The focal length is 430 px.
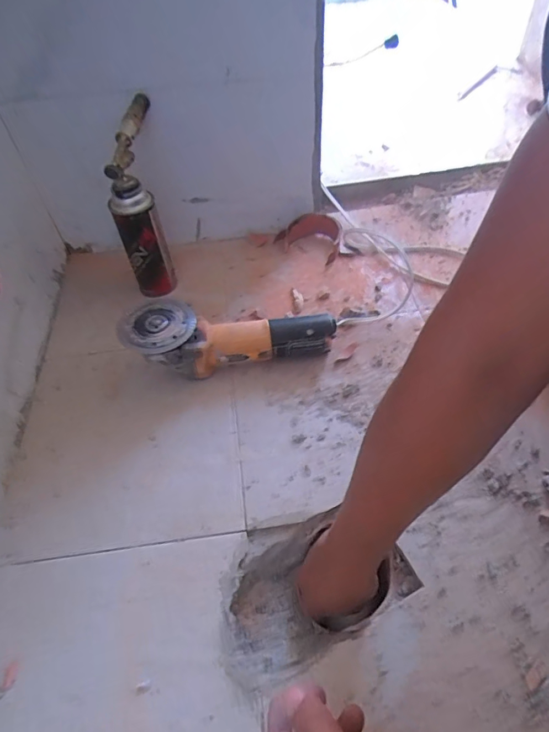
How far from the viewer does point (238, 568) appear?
461 millimetres

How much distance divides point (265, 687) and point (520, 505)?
0.32 meters

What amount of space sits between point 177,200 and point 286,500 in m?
0.55

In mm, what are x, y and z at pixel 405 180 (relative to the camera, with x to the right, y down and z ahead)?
(261, -371, 867)

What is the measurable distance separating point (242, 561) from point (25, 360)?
419 mm

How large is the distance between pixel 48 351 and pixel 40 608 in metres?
0.37

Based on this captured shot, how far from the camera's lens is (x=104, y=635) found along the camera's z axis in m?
0.42

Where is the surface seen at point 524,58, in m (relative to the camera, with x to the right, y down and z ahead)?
(0.704, -0.866, 1.220)

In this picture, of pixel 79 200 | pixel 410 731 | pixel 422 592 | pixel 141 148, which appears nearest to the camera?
pixel 410 731

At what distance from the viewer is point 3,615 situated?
0.45 metres

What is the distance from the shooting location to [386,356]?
0.62m

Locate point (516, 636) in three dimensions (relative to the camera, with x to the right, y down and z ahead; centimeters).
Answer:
(22.4, 25.1, 40.2)

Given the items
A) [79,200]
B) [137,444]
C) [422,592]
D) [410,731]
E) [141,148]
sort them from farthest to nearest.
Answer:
[79,200] → [141,148] → [137,444] → [422,592] → [410,731]

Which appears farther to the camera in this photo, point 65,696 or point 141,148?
point 141,148

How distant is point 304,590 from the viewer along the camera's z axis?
1.509ft

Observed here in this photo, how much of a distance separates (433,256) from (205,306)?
407mm

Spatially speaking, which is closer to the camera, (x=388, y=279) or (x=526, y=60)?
(x=388, y=279)

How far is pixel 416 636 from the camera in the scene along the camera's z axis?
406 millimetres

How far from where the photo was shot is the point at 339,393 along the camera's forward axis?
23.00 inches

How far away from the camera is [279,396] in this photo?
0.59 metres

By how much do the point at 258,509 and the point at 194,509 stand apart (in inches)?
2.93

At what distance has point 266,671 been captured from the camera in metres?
0.44

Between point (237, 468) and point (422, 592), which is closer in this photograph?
point (422, 592)
